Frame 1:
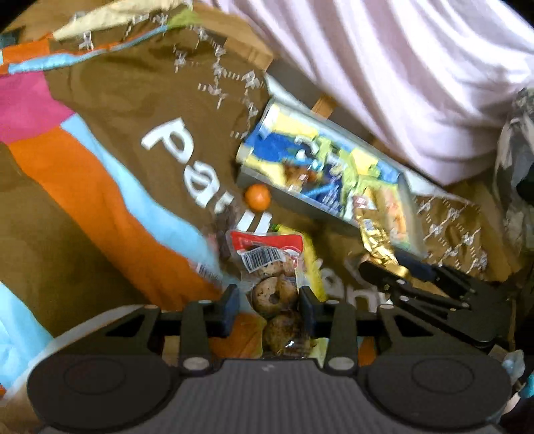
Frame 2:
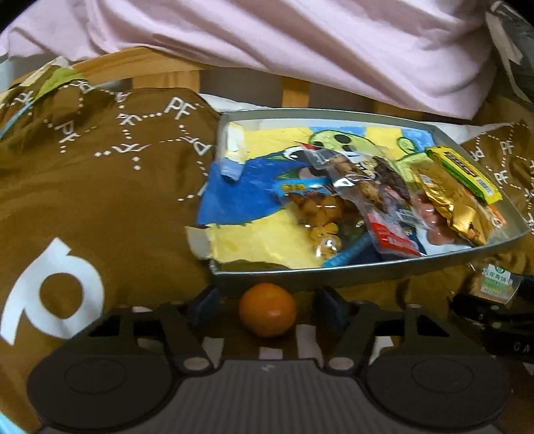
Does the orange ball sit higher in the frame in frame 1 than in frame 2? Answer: Yes
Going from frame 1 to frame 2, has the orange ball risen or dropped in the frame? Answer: Dropped
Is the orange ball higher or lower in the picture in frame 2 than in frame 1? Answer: Lower
